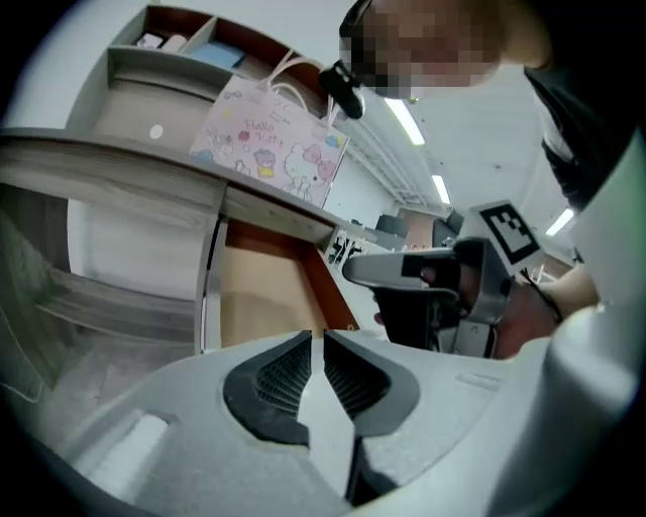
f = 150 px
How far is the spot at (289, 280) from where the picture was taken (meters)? 0.28 meters
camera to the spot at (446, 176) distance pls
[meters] 2.66 meters
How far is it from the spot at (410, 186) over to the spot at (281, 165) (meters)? 4.75 meters
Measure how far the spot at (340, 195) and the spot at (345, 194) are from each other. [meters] 0.17 meters
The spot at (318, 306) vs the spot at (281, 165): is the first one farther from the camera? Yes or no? No
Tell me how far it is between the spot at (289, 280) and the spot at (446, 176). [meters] 4.24 meters
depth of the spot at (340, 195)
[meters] 3.77 meters
